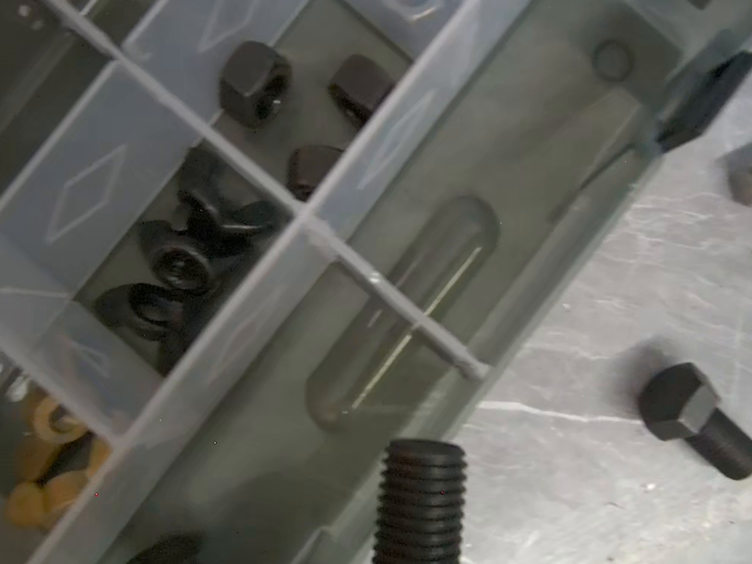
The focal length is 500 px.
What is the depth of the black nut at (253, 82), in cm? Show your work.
Real size ≈ 2.5 cm
Edge pixels: (231, 116), (275, 51)
Size in the image = sqrt((275 - 231)^2 + (116 - 51)^2) = 78 px
Depth = focal length * real size / size in the image = 500 * 2.5 / 78 = 16.0 cm
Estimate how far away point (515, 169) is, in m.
0.19
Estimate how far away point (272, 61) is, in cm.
16.7
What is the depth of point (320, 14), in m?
0.19
